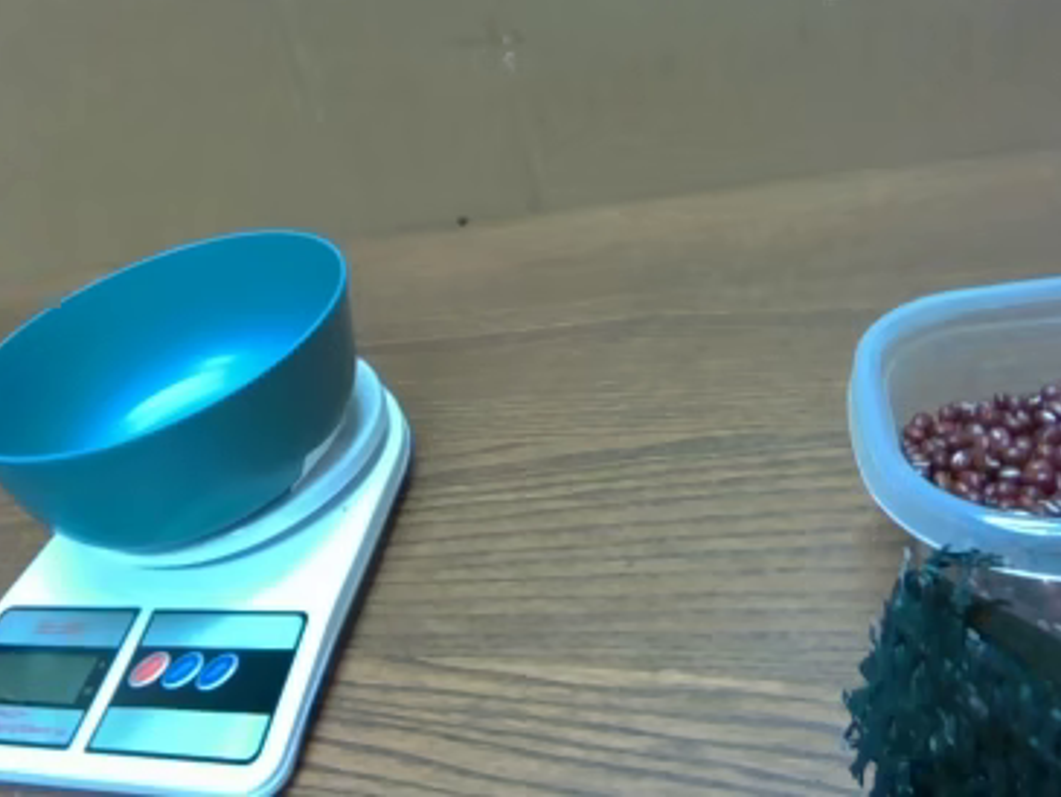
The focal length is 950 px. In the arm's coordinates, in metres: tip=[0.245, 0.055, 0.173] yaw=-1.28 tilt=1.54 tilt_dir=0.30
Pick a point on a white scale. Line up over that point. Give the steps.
White scale: at (138, 676)
Spot straight below the gripper: below the image
Offset right in the image ≈ -0.151 m
Offset up in the image ≈ 0.164 m
Image right, in the arm's axes = (cos(yaw), sin(yaw)) = (cos(-1.28), sin(-1.28)) = (0.287, -0.958)
Image up, in the arm's axes = (-sin(yaw), cos(yaw)) = (0.958, 0.287)
Move = offset right × image right + offset up × image up = -0.151 × (0.287, -0.958) + 0.164 × (0.958, 0.287) = (0.114, 0.192) m
New position = tip + move = (0.245, 0.055) + (0.114, 0.192) = (0.359, 0.247) m
Length of the move = √(0.114² + 0.192²) = 0.223 m
Lined up to begin with (within 0.02 m)? 0.223 ≥ 0.02, so no
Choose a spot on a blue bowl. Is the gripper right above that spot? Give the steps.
Blue bowl: at (190, 333)
Spot straight below the gripper: below the image
Offset right in the image ≈ -0.156 m
Offset up in the image ≈ 0.334 m
Image right, in the arm's axes = (cos(yaw), sin(yaw)) = (cos(-1.28), sin(-1.28)) = (0.287, -0.958)
Image up, in the arm's axes = (-sin(yaw), cos(yaw)) = (0.958, 0.287)
Move = offset right × image right + offset up × image up = -0.156 × (0.287, -0.958) + 0.334 × (0.958, 0.287) = (0.275, 0.245) m
New position = tip + move = (0.245, 0.055) + (0.275, 0.245) = (0.520, 0.300) m
Length of the move = √(0.275² + 0.245²) = 0.368 m
Lined up (within 0.02 m)? 0.368 ≥ 0.02, so no
